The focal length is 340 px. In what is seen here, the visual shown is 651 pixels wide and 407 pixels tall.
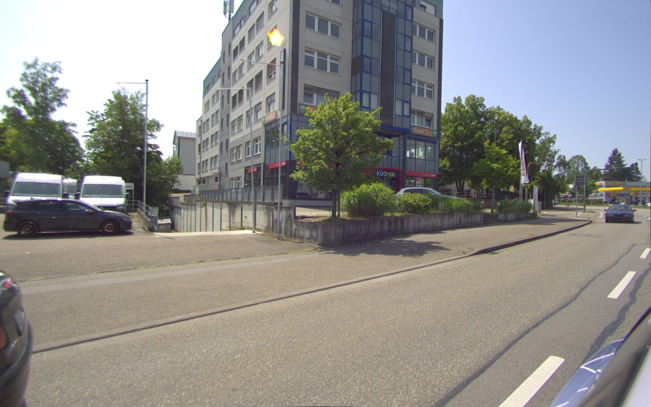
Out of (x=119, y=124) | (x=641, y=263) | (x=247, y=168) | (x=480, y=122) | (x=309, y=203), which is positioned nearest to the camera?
(x=641, y=263)

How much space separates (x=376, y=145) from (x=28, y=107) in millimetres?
53782

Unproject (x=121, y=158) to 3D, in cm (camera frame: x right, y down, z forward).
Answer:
(-2789, -545, 4694)

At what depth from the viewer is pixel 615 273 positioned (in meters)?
6.97

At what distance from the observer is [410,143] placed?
38.9 m

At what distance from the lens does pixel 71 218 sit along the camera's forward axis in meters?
13.4

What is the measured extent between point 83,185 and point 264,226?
949 cm

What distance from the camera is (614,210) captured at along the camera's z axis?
25721 millimetres

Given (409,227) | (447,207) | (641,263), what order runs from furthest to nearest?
(447,207) → (409,227) → (641,263)

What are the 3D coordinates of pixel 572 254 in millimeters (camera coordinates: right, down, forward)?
(7080, 1495, 9467)

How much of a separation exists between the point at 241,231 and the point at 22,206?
27.6 feet

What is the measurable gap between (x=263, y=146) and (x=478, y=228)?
71.2ft

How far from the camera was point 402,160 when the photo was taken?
34006mm

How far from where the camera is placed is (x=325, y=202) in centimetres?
2940

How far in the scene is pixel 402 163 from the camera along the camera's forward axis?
33991mm

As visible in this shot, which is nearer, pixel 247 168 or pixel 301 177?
pixel 301 177

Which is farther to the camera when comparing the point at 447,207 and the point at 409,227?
the point at 447,207

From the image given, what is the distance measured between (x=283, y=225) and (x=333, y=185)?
3.86m

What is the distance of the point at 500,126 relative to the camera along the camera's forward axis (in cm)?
6349

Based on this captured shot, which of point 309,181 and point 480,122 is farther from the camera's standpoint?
point 480,122

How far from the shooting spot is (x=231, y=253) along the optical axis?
10.1 meters

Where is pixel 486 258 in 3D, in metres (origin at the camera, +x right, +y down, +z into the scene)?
(4.40, 1.52, 8.95)

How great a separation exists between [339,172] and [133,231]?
10.2 m
